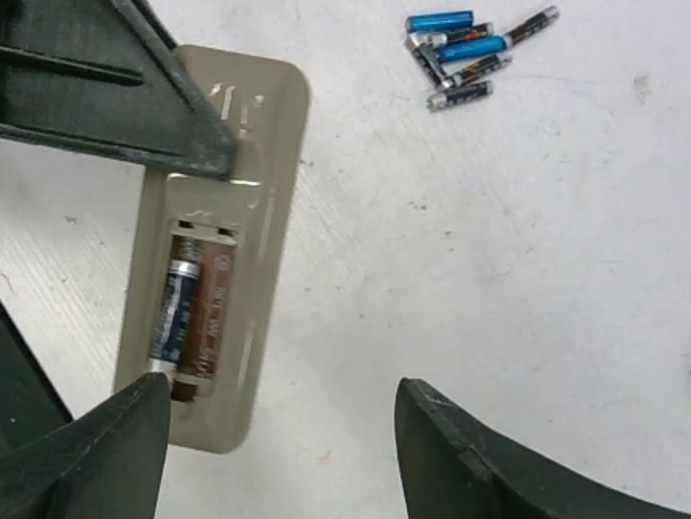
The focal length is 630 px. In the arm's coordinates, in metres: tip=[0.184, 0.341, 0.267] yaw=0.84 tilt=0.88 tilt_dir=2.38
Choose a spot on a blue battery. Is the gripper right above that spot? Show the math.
Blue battery: pixel (457, 19)
Going straight down, the gripper lands at: (267, 342)
Error right in the image ≈ 0.121 m
Error up in the image ≈ 0.209 m
Image right, in the arm's axes = (cos(yaw), sin(yaw)) = (cos(0.84), sin(0.84)) = (0.667, 0.745)
Image up, in the arm's axes = (-sin(yaw), cos(yaw)) = (-0.745, 0.667)
Move = error right × image right + error up × image up = 0.121 × (0.667, 0.745) + 0.209 × (-0.745, 0.667) = (-0.075, 0.230) m
Target = tip + move = (0.184, 0.341) + (-0.075, 0.230) = (0.109, 0.571) m
Length of the move = √((-0.075)² + 0.230²) = 0.242 m
Lined up (within 0.02 m)? 0.242 ≥ 0.02, so no
